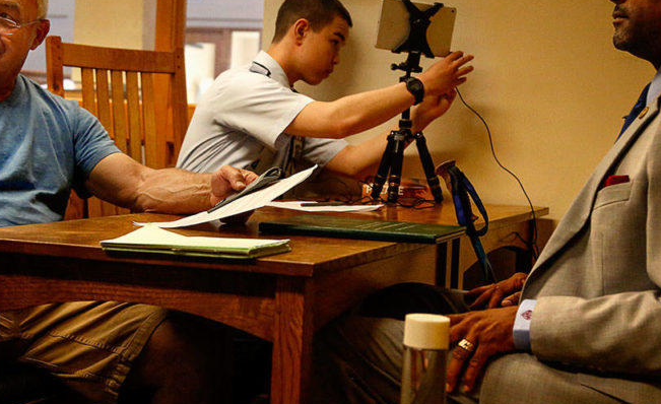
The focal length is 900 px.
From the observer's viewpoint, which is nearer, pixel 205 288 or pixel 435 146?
pixel 205 288

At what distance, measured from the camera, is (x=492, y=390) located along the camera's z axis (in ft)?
3.93

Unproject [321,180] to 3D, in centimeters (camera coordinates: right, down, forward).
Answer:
(-3, -7, 271)

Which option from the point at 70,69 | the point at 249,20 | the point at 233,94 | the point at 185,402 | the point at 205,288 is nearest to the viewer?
the point at 205,288

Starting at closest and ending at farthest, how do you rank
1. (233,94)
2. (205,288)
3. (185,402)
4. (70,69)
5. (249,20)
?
1. (205,288)
2. (185,402)
3. (233,94)
4. (70,69)
5. (249,20)

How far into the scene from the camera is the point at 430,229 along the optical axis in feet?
4.98

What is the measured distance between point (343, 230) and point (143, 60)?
1511mm

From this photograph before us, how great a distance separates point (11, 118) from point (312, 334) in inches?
39.3

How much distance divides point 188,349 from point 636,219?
2.39 ft

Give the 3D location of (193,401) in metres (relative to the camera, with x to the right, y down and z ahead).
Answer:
(-0.22, 0.32, 1.46)

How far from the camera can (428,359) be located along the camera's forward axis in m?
0.76

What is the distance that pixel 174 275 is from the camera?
3.93ft

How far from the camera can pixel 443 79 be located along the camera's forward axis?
2.39 m

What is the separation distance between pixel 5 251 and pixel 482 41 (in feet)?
5.50

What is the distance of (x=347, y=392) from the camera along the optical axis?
141cm

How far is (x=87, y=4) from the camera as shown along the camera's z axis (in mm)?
4807

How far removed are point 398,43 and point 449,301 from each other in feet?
2.89

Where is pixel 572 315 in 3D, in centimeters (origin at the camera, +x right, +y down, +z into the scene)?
(30, 14, 114)

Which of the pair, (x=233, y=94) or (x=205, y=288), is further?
(x=233, y=94)

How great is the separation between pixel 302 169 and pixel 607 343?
5.03ft

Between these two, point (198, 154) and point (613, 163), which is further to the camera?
point (198, 154)

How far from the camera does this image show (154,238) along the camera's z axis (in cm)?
125

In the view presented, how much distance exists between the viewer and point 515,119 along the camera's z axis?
2.57 m
